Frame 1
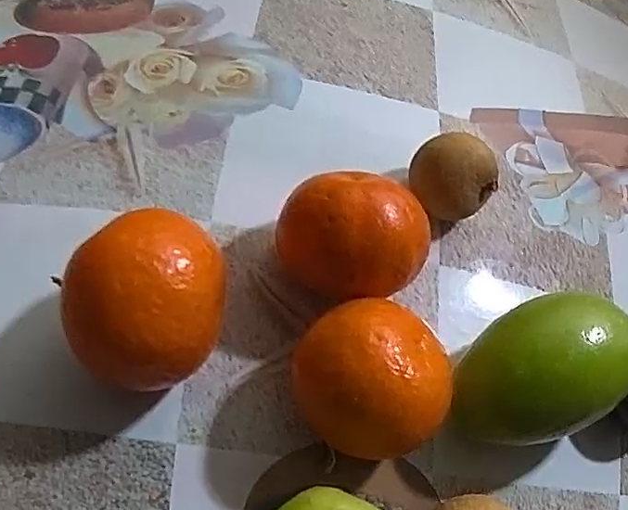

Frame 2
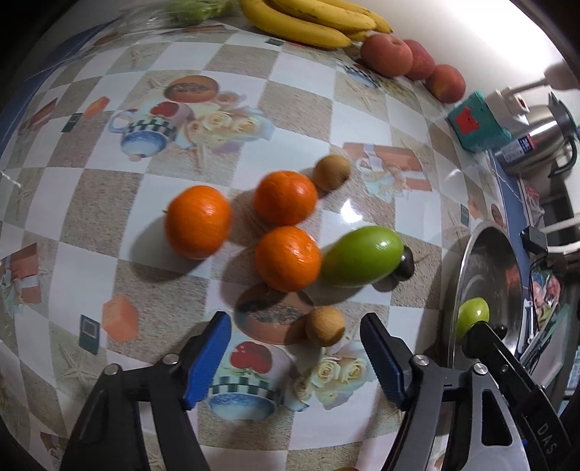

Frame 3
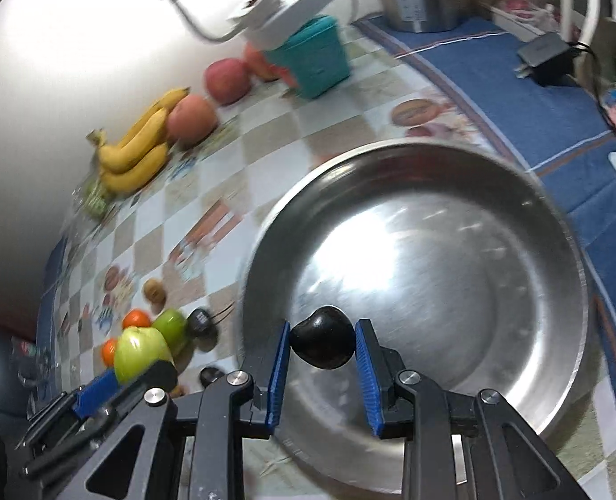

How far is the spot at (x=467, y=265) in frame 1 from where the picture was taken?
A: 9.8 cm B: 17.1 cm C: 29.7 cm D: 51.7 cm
B
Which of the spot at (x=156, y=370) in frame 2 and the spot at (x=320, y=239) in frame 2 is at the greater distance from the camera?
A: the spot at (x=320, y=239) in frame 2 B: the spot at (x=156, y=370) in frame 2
A
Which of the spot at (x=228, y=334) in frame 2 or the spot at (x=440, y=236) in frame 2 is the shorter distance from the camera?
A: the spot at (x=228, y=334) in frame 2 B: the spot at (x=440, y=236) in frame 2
A
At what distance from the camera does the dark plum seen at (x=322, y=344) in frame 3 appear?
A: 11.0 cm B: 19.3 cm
A
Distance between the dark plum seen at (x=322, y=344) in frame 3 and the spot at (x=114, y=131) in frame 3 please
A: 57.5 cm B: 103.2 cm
A
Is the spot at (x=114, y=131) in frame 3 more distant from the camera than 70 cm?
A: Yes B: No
B
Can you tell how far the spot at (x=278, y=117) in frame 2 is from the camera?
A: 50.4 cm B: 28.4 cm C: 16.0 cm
C
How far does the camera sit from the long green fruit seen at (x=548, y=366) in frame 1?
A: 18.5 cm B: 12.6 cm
B
